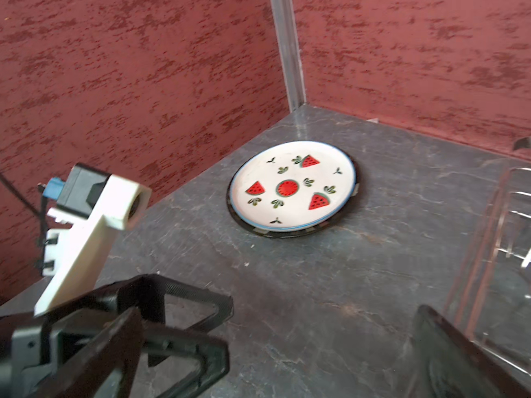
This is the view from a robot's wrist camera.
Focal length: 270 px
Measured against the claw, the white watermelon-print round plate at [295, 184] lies right.
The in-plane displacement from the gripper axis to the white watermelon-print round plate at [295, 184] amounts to 4.2 centimeters right and 14.2 centimeters down.
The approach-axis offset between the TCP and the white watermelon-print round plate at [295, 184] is 33.7 centimeters.
